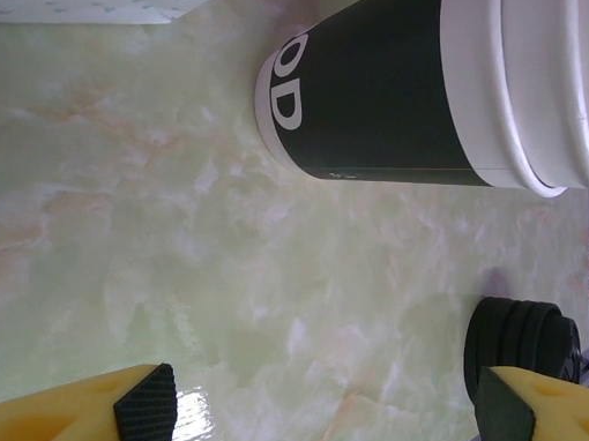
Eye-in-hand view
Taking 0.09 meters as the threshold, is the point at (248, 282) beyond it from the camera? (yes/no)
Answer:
yes
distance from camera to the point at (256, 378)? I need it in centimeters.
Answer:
20 centimeters
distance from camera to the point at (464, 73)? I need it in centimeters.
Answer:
12 centimeters
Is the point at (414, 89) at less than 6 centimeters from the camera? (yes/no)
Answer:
no
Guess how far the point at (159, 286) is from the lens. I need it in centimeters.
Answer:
17 centimeters
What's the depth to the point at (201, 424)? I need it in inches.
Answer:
7 inches
